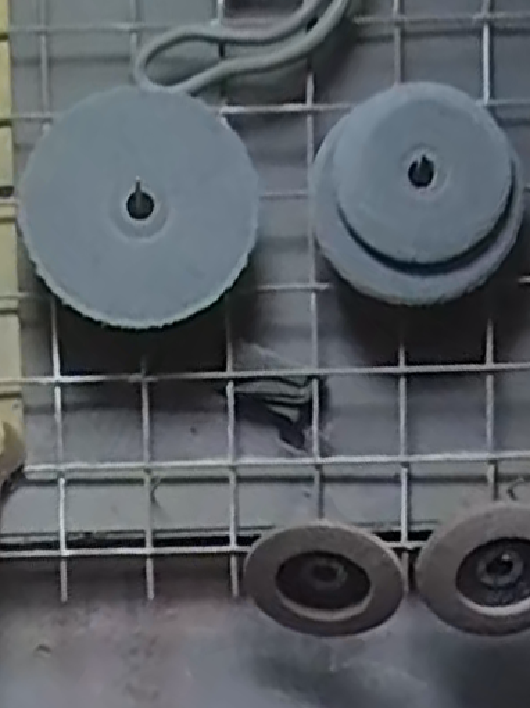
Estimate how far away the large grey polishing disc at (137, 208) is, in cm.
57.6
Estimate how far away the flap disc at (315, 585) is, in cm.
59.6
